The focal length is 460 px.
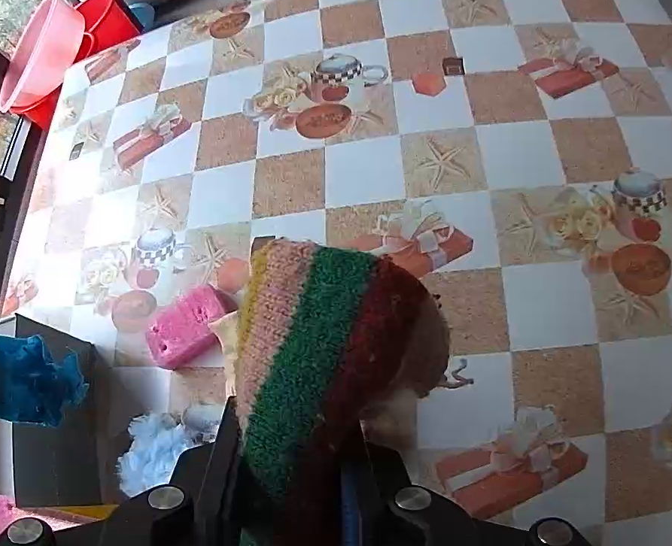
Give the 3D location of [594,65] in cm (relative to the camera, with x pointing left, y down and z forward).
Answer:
(-24.6, -19.5, 35.7)

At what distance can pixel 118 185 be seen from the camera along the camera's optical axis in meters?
0.446

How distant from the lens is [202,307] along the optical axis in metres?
0.348

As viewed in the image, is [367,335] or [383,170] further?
[383,170]

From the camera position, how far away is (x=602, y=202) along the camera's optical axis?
31.6 centimetres

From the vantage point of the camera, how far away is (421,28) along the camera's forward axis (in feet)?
1.363

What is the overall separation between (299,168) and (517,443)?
0.278m

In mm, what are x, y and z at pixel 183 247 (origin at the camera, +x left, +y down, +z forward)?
(135, -23, 397)

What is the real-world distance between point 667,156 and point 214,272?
40.2cm

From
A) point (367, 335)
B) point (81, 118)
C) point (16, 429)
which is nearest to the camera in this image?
point (367, 335)

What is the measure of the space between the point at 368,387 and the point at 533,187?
295 mm

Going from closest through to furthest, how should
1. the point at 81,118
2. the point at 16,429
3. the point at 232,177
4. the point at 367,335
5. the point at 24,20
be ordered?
the point at 367,335, the point at 16,429, the point at 232,177, the point at 81,118, the point at 24,20

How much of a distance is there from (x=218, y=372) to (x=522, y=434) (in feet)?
0.746

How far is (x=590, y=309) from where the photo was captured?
29.2cm

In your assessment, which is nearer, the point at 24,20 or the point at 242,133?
the point at 242,133

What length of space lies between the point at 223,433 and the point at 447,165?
0.312 meters

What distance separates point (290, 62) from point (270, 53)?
0.030 meters

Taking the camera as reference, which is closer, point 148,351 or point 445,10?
point 148,351

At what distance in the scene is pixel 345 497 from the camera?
8.2cm

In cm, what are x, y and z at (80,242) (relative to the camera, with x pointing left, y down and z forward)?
(26.7, -3.4, 43.4)

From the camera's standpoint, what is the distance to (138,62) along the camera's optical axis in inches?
20.12

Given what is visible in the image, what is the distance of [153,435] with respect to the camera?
1.004 feet

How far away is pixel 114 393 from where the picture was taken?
362 millimetres
